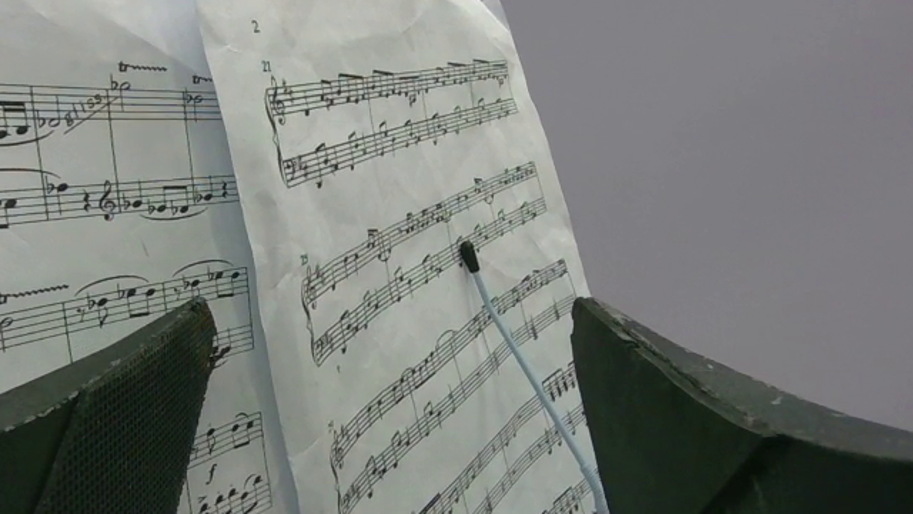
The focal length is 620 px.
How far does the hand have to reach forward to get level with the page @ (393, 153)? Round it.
Approximately 9 cm
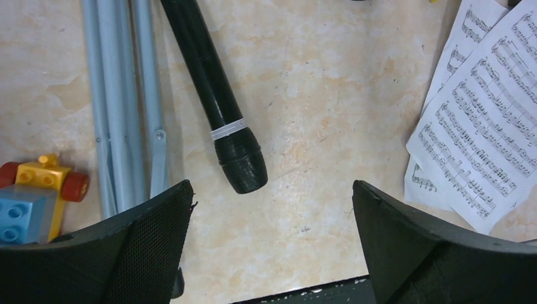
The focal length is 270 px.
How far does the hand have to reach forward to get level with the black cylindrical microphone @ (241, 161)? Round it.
Approximately 8 cm
